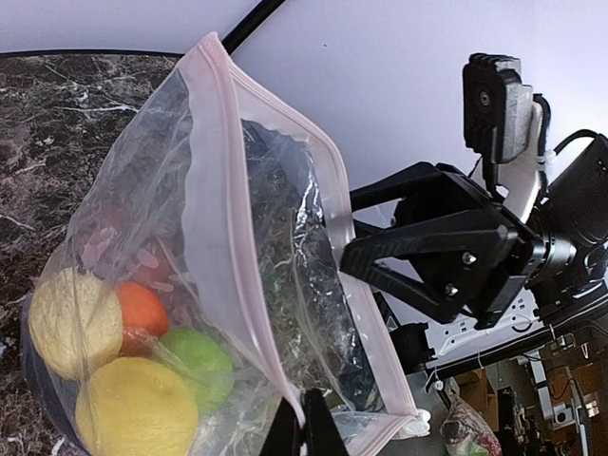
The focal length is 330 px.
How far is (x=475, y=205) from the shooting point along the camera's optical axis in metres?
0.158

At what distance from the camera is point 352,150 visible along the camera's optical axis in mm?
699

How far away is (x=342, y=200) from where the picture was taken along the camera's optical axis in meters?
0.167

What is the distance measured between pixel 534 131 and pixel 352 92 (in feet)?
1.891

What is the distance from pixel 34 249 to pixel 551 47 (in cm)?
88.4

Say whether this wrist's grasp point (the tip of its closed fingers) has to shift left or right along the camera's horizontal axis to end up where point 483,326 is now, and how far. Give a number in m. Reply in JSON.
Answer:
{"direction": "right", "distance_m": 0.105}

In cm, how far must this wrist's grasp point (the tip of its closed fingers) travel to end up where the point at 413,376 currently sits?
75.4

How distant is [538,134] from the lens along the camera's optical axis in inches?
5.26

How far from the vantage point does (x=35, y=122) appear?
1.015ft

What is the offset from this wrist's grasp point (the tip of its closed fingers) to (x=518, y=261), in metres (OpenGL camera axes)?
(0.113, 0.037, -0.050)

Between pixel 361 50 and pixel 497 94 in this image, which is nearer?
pixel 497 94

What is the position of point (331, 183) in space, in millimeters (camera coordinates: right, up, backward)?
(18, 23, -165)

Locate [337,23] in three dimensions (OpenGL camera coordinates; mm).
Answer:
(92, 452, -614)

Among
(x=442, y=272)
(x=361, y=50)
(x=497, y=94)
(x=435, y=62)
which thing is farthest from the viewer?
(x=361, y=50)

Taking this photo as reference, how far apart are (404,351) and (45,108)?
66.6 cm

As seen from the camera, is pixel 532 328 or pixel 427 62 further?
pixel 532 328

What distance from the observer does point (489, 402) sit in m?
2.663

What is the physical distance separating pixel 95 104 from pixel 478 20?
0.706m

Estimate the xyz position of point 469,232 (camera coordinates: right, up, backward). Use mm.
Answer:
(82, -1, -140)

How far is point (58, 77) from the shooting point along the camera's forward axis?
0.357 meters

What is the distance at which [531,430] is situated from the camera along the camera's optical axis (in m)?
2.587

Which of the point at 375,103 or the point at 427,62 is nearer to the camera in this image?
the point at 427,62

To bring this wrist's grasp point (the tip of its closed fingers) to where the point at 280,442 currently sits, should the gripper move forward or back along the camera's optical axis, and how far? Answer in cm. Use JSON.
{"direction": "back", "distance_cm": 2.9}

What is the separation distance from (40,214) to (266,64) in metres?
0.617

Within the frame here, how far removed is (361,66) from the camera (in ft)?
2.058

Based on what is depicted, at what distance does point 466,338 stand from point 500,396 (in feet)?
11.245

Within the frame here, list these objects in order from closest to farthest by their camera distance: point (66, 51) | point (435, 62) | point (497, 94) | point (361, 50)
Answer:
point (497, 94) < point (66, 51) < point (435, 62) < point (361, 50)
